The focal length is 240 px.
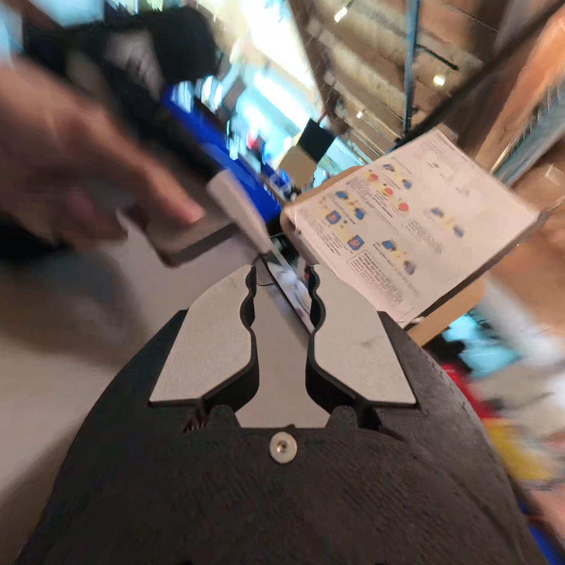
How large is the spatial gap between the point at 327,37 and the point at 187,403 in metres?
6.761

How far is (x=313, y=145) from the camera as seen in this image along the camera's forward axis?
1.871 m

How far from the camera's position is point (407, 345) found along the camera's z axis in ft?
0.259

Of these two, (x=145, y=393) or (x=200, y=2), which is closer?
(x=145, y=393)

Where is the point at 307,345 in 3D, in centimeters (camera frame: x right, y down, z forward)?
(4.3, 10.7, 40.5)

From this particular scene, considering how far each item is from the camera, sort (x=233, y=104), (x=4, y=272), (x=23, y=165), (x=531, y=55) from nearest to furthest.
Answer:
(x=23, y=165), (x=4, y=272), (x=531, y=55), (x=233, y=104)

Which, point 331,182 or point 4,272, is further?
point 331,182

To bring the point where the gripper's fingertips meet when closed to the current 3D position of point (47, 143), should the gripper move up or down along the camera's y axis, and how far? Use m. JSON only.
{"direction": "up", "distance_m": 0.057}

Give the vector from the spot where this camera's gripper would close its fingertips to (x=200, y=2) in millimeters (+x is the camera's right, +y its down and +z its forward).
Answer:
(-1291, -4408, 3590)

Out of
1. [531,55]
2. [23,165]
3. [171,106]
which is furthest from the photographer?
[531,55]

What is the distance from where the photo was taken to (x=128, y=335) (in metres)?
0.168

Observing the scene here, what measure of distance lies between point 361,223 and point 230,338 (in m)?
0.414

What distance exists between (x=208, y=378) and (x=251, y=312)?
0.136 feet

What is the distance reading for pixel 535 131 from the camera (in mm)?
2073

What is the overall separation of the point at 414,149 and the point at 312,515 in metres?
0.642

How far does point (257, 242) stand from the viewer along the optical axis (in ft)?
0.505

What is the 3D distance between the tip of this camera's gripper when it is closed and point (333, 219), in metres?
0.329

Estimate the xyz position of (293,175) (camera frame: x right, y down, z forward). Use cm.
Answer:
(9.4, -91.2, 201.5)

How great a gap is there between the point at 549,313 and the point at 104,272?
7.480 m

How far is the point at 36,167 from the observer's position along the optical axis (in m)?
0.118

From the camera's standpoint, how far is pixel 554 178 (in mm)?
3177

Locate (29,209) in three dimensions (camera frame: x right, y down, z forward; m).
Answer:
(-0.135, -0.039, 0.127)

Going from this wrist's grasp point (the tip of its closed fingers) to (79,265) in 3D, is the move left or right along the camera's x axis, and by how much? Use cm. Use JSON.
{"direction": "left", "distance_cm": 15.0}

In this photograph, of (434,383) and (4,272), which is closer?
(434,383)

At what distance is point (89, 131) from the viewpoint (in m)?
0.112

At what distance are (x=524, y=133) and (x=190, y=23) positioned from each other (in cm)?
332.3

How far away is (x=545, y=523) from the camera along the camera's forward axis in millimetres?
1250
